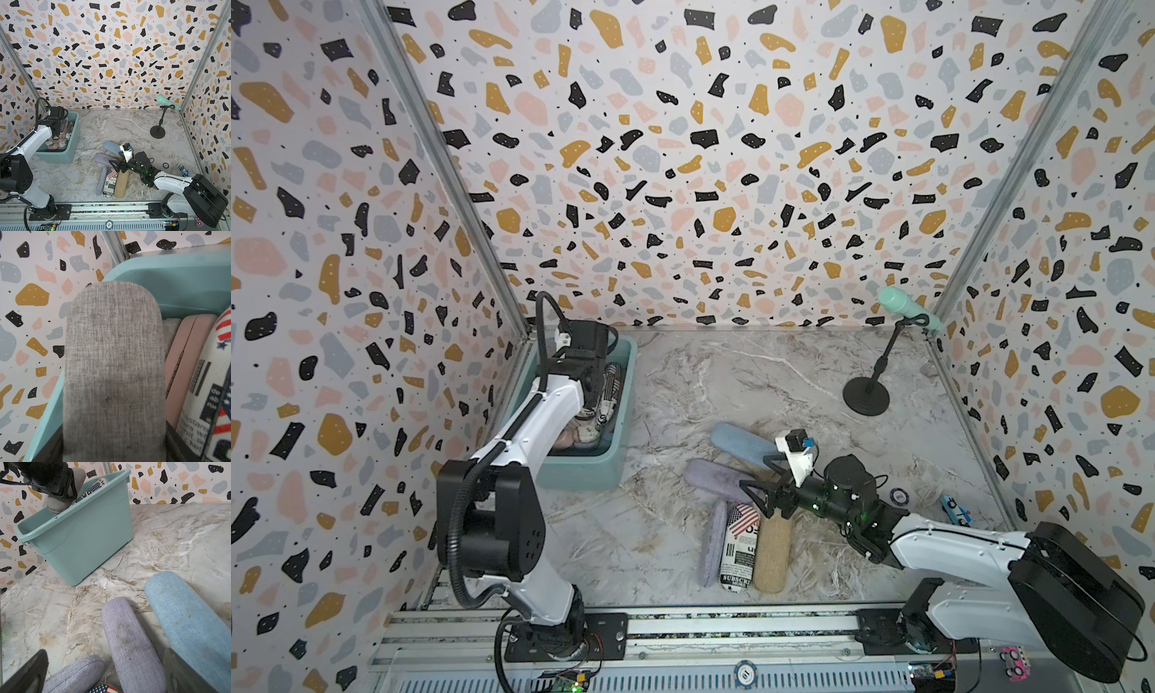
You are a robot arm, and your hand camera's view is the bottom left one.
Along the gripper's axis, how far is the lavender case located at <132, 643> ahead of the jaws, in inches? 2.8 in
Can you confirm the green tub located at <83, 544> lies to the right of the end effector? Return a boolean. false
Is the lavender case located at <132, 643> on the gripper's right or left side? right
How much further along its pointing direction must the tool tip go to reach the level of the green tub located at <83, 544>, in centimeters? 27.7 cm
